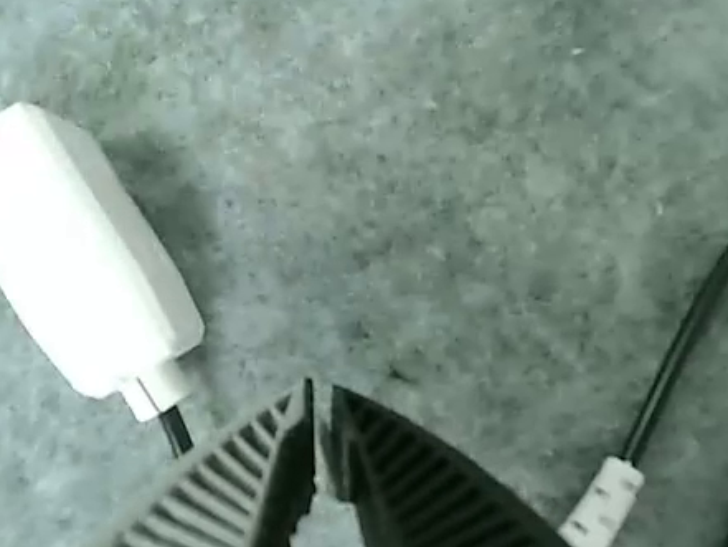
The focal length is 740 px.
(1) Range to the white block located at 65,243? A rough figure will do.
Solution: 5 inches.
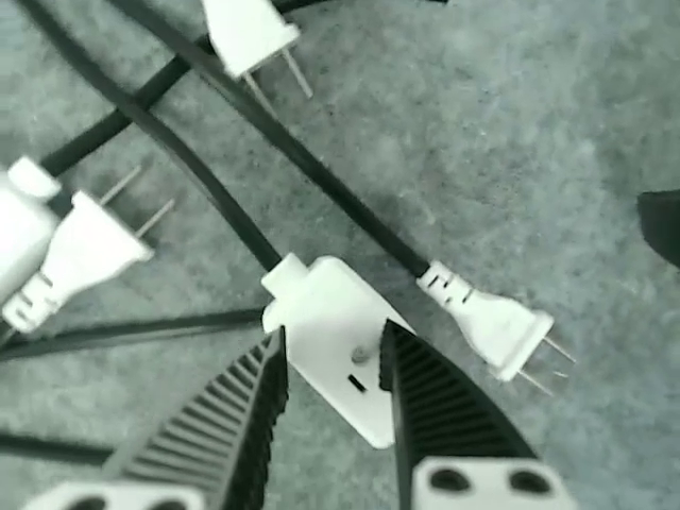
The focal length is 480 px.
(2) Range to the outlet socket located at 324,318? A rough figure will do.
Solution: 5 inches.
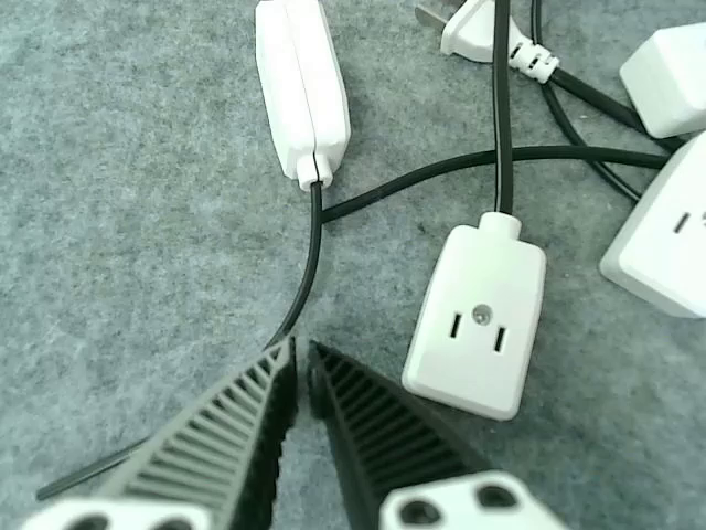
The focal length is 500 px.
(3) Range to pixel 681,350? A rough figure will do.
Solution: 6 inches.
